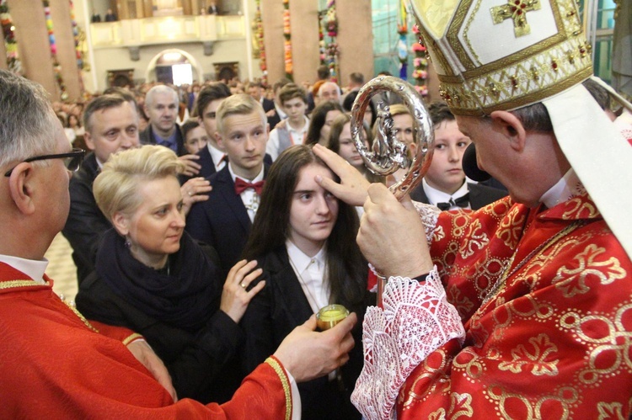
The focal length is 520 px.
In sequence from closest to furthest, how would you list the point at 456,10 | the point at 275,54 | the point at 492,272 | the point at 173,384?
the point at 456,10
the point at 492,272
the point at 173,384
the point at 275,54

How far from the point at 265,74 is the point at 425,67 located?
1015cm

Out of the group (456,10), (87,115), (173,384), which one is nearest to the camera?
(456,10)

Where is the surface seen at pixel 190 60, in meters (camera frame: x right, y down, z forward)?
(-6.98, -8.31, 28.83)

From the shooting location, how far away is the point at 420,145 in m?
1.21

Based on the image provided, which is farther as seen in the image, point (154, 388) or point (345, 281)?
point (345, 281)

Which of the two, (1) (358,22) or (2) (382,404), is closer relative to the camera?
(2) (382,404)

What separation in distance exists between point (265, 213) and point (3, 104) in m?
1.24

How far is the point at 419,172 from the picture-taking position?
4.08 feet

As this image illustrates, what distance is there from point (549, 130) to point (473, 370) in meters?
0.51

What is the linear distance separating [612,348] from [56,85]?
1504cm

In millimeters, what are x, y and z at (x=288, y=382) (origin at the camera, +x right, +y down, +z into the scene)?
(-81, 513, 1545)

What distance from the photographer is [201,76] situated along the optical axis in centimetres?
2853

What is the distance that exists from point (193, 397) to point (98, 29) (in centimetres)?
2989

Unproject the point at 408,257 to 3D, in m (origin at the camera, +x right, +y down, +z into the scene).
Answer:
(0.21, 0.11, 1.16)

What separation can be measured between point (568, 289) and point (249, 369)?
56.6 inches

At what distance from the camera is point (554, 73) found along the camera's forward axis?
1.04 metres

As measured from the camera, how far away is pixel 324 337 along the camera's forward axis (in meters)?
1.64

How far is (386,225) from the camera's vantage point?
1.17 metres

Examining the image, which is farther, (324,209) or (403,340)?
(324,209)

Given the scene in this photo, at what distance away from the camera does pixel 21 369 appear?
41.3 inches

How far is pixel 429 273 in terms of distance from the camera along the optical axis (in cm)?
115

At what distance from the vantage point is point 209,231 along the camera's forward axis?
2.93 metres
